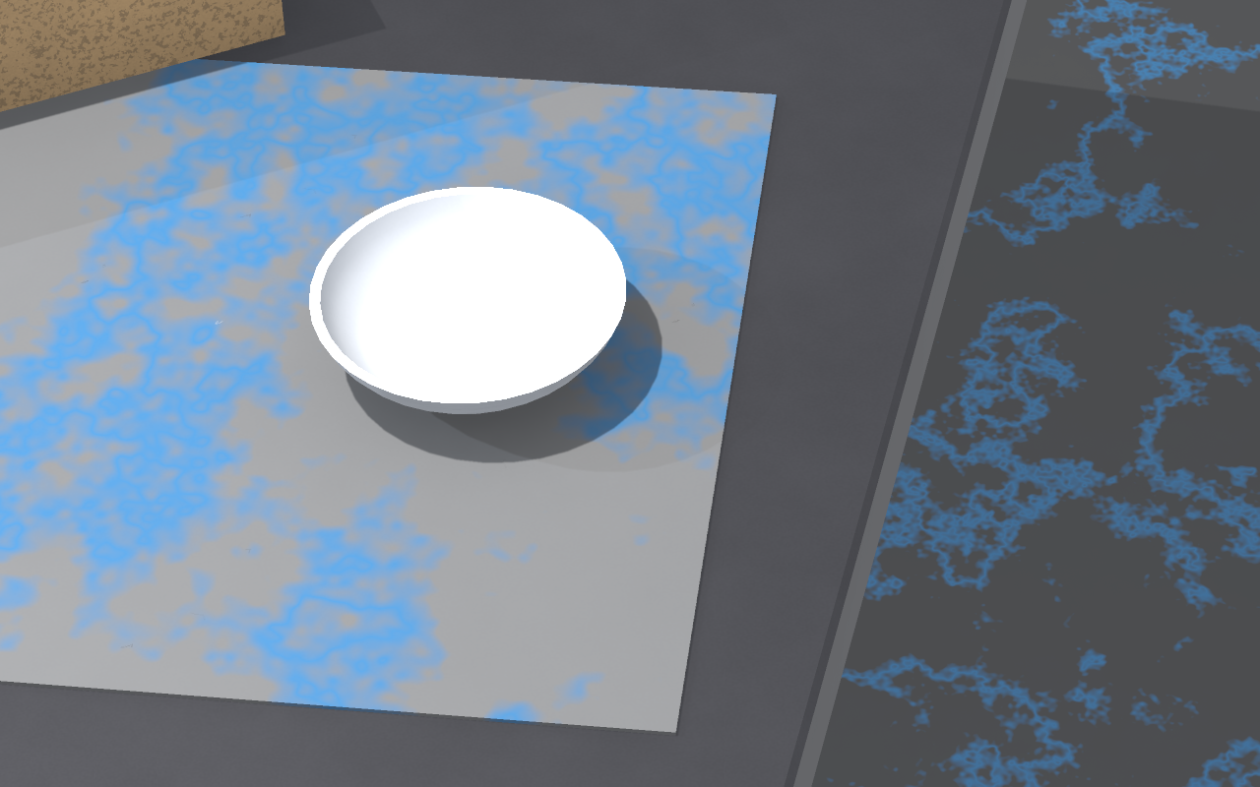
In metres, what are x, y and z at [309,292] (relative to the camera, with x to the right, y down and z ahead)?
(-0.089, -0.028, 1.273)

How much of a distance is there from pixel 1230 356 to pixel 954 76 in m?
1.27

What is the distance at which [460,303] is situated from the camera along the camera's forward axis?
4.143ft

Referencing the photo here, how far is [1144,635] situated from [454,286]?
1.21 meters

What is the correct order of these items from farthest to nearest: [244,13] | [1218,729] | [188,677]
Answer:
[1218,729] > [244,13] > [188,677]

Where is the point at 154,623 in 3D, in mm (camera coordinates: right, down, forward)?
(-122, 59, 1185)

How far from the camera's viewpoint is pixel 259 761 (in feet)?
3.78

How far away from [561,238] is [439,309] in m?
0.04

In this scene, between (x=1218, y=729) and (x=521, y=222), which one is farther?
(x=1218, y=729)

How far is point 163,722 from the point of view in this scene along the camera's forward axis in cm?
116.2

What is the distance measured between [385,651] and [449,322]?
0.389 feet

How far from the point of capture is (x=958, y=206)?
1305 millimetres

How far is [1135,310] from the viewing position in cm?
260.6

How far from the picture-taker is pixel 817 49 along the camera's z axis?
134.4 centimetres

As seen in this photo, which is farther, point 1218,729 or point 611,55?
point 1218,729

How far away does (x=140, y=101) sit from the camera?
1.33 m

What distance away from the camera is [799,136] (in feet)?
4.32
